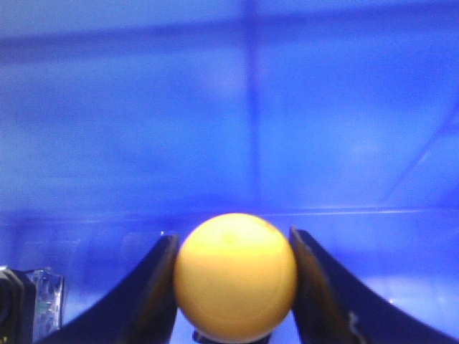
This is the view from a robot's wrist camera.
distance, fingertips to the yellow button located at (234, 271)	0.7 inches
